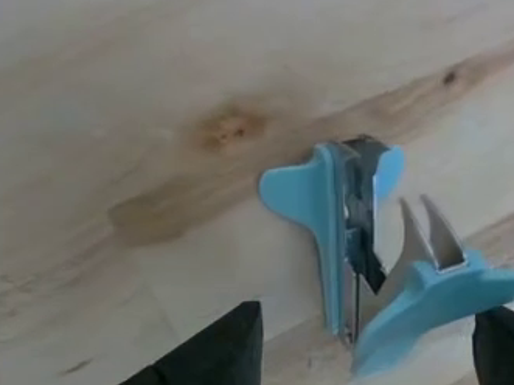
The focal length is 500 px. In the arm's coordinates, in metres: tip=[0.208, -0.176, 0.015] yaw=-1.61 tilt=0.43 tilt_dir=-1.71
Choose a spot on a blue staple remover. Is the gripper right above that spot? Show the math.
Blue staple remover: at (364, 256)
Where the gripper would land: (364, 318)
Offset right in the picture ≈ 0.007 m
Offset up in the picture ≈ 0.008 m
Picture right, in the arm's axes = (cos(yaw), sin(yaw)) = (cos(-1.61), sin(-1.61)) = (-0.039, -0.999)
Picture up, in the arm's axes = (-sin(yaw), cos(yaw)) = (0.999, -0.039)
Move = offset right · picture right + offset up · picture up = 0.007 · (-0.039, -0.999) + 0.008 · (0.999, -0.039) = (0.008, -0.007) m
Goal = tip + move = (0.208, -0.176) + (0.008, -0.007) = (0.216, -0.183) m
Distance to move = √(0.008² + (-0.007)²) = 0.011 m
Lined up (within 0.02 m)? 0.011 < 0.02, so yes
